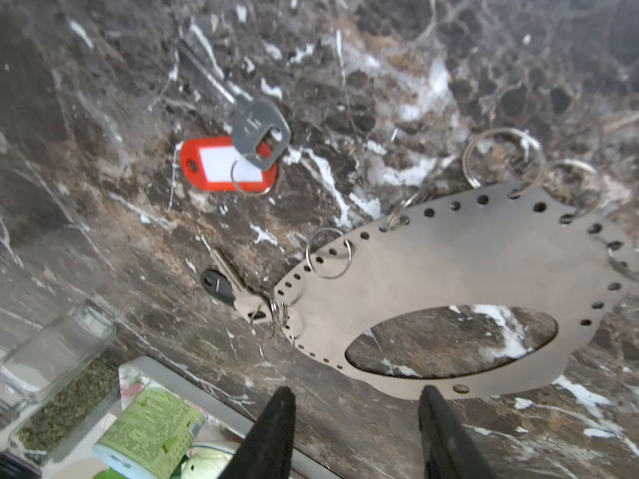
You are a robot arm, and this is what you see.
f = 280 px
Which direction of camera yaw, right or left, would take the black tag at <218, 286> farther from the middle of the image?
right
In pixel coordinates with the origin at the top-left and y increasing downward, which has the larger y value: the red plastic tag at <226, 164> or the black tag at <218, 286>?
the black tag
